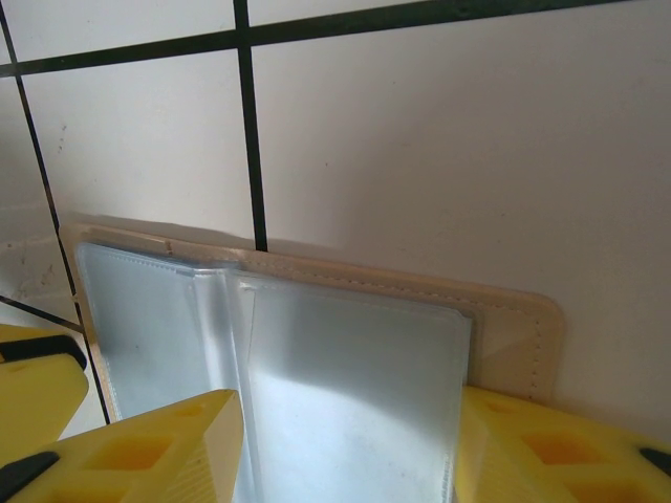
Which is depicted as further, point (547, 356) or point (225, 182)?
point (225, 182)

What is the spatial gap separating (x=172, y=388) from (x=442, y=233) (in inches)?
4.14

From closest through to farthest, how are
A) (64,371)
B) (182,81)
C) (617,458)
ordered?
1. (617,458)
2. (182,81)
3. (64,371)

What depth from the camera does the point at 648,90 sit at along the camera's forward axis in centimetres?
6.1

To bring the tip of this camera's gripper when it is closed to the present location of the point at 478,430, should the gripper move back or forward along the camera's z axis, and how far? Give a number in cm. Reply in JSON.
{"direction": "back", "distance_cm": 1.9}

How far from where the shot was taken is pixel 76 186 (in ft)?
0.465

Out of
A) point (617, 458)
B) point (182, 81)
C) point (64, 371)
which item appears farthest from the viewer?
point (64, 371)

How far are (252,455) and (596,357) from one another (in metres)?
0.101

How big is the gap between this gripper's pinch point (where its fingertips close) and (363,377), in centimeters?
1.0

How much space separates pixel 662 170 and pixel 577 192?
12 millimetres

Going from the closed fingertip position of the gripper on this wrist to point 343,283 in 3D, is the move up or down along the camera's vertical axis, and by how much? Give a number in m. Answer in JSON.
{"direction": "up", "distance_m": 0.028}

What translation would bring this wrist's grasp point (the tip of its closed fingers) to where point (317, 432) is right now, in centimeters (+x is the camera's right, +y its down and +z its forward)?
(-0.7, 1.4, 1.9)

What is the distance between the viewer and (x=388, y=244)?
0.294 ft

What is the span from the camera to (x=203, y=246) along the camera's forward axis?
0.118 metres

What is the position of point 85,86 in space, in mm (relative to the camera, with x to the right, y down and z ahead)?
(-75, -51, 123)

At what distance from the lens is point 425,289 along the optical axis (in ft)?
0.290

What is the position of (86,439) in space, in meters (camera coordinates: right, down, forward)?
(-0.041, 0.030, 0.068)

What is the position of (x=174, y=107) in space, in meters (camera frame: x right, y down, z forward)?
(-0.042, -0.039, 0.108)

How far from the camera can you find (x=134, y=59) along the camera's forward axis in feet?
0.360

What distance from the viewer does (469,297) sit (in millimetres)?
84

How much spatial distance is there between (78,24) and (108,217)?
5.7 centimetres

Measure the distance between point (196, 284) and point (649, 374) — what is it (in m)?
0.103

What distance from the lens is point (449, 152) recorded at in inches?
3.05

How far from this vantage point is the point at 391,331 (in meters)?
0.093

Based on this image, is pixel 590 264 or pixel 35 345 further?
pixel 35 345

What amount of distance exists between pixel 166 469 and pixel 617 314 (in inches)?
3.06
